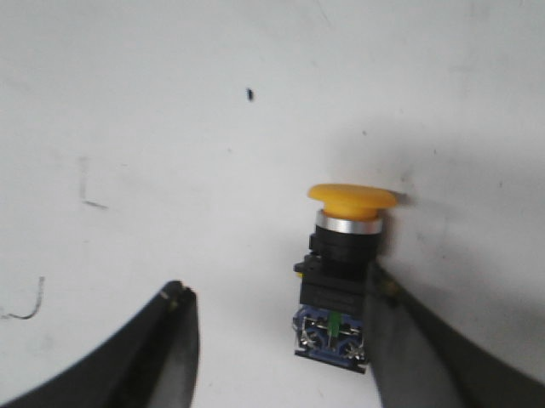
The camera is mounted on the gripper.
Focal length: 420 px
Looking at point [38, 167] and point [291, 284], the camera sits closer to point [291, 284].
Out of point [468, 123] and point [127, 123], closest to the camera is point [468, 123].
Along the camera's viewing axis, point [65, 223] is 26.2 centimetres out.
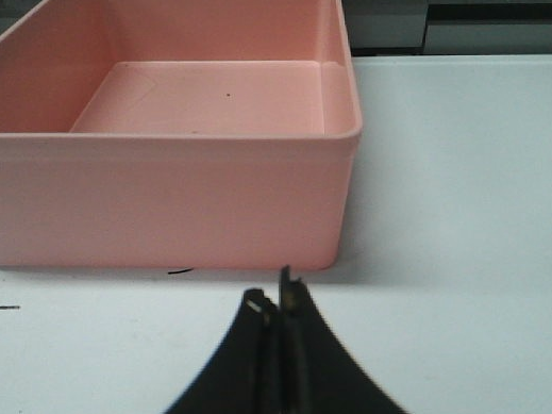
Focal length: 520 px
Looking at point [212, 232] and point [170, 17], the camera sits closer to point [212, 232].
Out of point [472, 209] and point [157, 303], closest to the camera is point [157, 303].
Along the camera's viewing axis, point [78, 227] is 29.7 centimetres out.
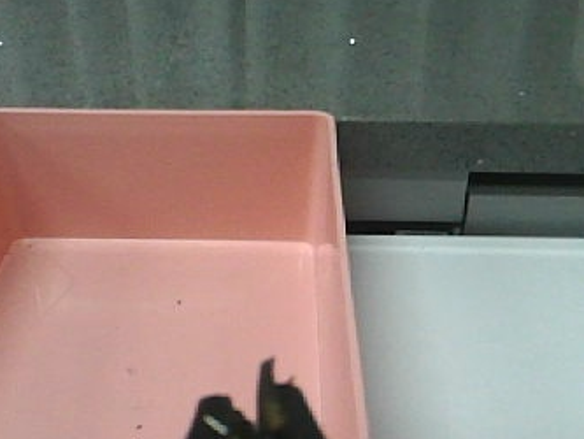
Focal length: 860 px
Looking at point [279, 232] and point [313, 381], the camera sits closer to point [313, 381].
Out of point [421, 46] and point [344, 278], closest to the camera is point [344, 278].
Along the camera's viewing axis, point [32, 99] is 61.8 centimetres out.
